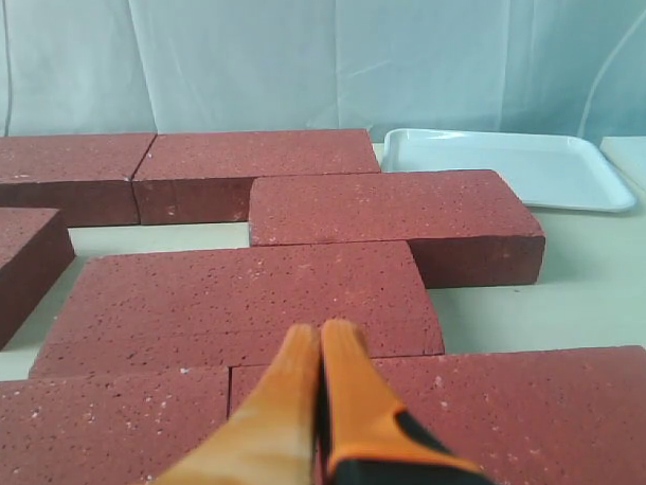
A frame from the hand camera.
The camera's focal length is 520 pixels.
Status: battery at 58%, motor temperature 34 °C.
- Find the distance between the spot at (61, 228) and the tray at (507, 166).
- around 0.488 meters
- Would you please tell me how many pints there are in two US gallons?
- 16 US pints
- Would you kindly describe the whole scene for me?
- Several reddish-brown, speckled bricks are laid out flat on a pale surface, with an empty white tray behind them on the right. A pale blue sheet-like backdrop hangs across the back. Orange gripper fingers with black parts reach in from the bottom of the view.
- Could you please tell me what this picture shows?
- The picture shows several reddish-brown bricks and a white tray on a pale surface, with the orange fingers of a gripper in the foreground.
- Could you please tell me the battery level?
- 58%
- What is the distance between the camera and the tray at (507, 166)?
- around 0.630 meters
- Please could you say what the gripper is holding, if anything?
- It isn't holding anything.
- I need to know which is nearer the camera, the spot at (569, 24) or the spot at (61, 228).
- the spot at (61, 228)
